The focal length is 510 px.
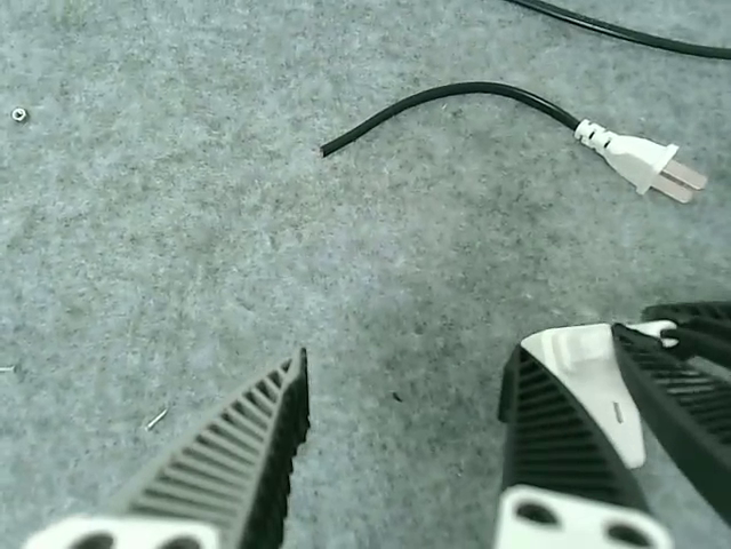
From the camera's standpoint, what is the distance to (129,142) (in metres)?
0.193

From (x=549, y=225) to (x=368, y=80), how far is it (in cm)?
8.7

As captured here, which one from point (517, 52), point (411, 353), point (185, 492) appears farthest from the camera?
point (517, 52)

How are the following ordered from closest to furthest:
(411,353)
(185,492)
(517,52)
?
(185,492), (411,353), (517,52)

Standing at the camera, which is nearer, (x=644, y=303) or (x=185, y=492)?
(x=185, y=492)

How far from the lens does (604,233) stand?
0.606ft

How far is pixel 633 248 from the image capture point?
18.4 cm

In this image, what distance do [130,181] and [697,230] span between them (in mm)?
205

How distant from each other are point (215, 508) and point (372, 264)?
0.116 metres

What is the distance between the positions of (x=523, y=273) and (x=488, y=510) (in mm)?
80

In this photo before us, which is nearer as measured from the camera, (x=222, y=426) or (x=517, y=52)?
(x=222, y=426)

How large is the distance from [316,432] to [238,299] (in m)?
0.053

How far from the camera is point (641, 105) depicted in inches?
7.62

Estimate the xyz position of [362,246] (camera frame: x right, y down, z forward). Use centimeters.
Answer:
(0.0, -1.1, 18.4)

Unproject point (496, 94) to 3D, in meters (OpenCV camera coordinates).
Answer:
(0.050, -0.069, 0.195)

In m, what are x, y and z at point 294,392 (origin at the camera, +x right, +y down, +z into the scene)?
(-0.015, 0.025, 0.110)

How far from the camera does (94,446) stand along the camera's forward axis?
0.171 metres

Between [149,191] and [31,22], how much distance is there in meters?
0.088

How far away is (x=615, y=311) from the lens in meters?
0.180

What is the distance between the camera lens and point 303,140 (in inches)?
7.58

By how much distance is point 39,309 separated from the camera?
180 mm

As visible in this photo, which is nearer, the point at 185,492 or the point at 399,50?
the point at 185,492

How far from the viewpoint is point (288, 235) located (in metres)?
0.185
